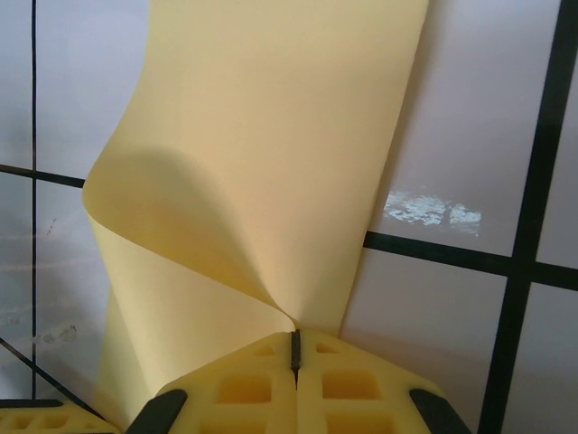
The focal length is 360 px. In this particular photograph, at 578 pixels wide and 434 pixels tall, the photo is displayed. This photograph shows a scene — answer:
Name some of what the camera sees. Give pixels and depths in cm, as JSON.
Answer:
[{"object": "white tiles", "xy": [424, 212], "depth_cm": 7.7}]

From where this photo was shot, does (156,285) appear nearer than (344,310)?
No

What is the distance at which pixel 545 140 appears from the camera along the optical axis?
6.5cm

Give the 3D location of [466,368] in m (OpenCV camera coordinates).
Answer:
(0.038, 0.031, 0.075)

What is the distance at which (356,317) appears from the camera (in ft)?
0.288

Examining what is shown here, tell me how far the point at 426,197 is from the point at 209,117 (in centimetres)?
6.7

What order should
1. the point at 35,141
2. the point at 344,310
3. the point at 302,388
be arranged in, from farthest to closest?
1. the point at 35,141
2. the point at 344,310
3. the point at 302,388

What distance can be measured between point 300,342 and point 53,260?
140 millimetres

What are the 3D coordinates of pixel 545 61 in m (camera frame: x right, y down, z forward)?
(0.047, -0.029, 0.064)

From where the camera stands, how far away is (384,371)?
0.070 meters

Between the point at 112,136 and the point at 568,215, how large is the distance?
0.139 metres

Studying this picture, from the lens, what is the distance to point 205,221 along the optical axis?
0.111 metres

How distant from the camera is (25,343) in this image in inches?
7.41

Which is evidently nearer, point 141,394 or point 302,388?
point 302,388

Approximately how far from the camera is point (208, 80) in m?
0.107

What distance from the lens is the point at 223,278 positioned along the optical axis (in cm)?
10.9

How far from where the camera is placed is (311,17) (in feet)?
0.287
